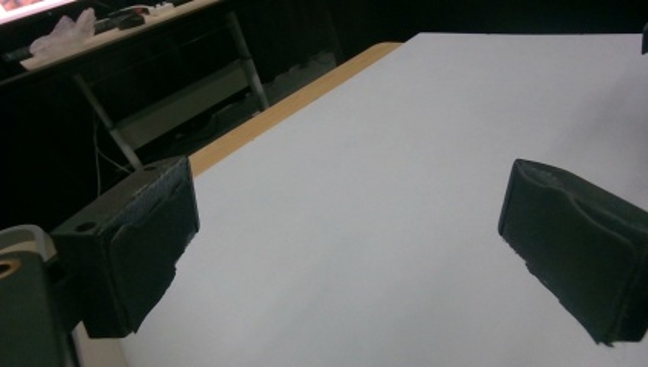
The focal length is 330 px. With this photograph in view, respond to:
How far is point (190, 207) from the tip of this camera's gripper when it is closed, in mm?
51

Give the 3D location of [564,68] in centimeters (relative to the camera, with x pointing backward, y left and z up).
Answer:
(-40.2, -29.5, 14.2)

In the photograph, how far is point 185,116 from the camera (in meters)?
1.693

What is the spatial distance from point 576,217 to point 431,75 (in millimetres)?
443

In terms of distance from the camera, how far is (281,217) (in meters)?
0.305

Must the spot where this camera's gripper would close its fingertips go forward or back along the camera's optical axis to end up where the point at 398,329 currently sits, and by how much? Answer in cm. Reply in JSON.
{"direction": "forward", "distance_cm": 8.9}

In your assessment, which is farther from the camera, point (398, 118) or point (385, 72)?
point (385, 72)

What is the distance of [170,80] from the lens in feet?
5.302

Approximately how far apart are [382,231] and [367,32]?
1.269 metres

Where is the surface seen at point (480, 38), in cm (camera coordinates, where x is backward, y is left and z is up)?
(-53.3, -25.4, 23.4)

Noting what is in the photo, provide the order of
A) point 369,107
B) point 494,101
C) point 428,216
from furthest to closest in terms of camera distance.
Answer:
point 369,107
point 494,101
point 428,216

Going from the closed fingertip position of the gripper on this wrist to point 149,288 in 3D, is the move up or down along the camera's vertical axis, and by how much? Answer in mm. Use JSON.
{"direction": "down", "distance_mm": 21}

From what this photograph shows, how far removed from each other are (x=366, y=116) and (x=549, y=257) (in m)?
0.357

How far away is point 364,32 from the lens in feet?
4.448

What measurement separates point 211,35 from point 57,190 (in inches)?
40.14

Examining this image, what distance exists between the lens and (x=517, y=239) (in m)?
0.086

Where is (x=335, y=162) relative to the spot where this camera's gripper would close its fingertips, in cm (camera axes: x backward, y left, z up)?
(-24.2, -0.3, 2.4)

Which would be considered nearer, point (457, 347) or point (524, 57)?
point (457, 347)

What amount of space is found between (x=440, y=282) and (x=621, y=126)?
23.8 centimetres

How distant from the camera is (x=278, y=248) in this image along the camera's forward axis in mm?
276

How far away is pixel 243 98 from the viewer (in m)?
2.288

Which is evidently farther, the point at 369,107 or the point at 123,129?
the point at 123,129

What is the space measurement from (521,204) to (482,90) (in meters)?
0.371

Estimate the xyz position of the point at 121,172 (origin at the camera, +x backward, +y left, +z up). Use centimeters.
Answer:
(-158.4, 97.1, 5.6)

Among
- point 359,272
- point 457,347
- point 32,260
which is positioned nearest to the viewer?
point 32,260

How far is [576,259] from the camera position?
2.72 inches

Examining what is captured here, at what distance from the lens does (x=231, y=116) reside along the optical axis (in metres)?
2.121
